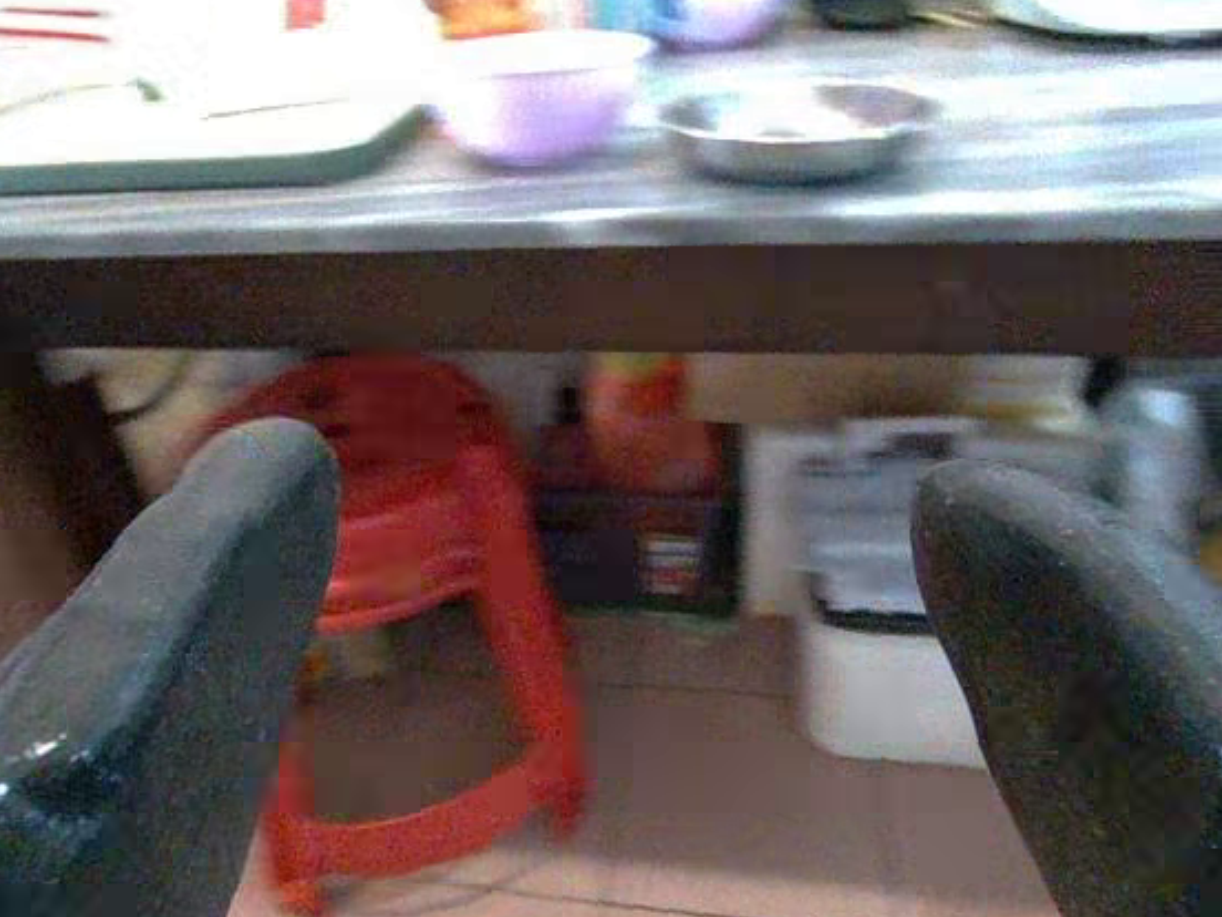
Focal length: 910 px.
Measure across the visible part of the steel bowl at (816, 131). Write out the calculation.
Real size ≈ 14.5 cm
Edge pixels: (676, 145), (932, 120)
Size in pixels = √((932 − 676)² + (145 − 120)²) = 257 px
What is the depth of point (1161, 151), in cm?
47.8
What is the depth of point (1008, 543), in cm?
8.4
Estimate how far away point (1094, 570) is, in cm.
7.3
